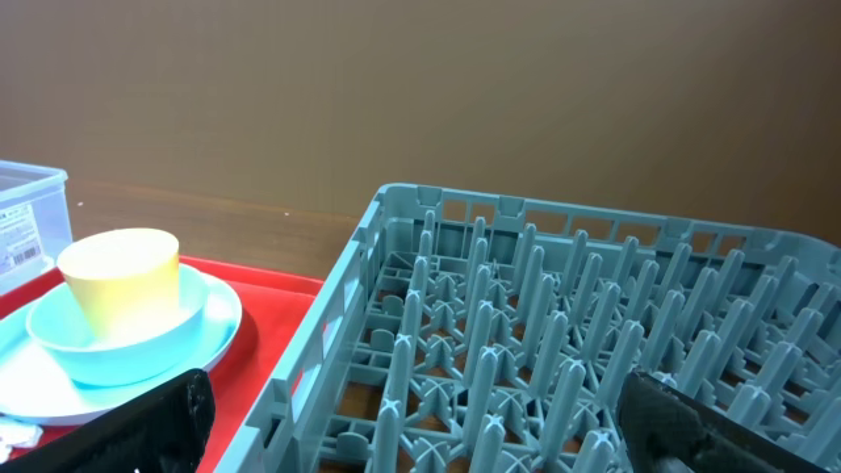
The side of the gripper that the small light blue bowl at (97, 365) is on is the left.
For alignment with the small yellow cup, the direction of travel is left.
In the pointing direction, the distance still to close between the jaws and the small light blue bowl is 153 mm.
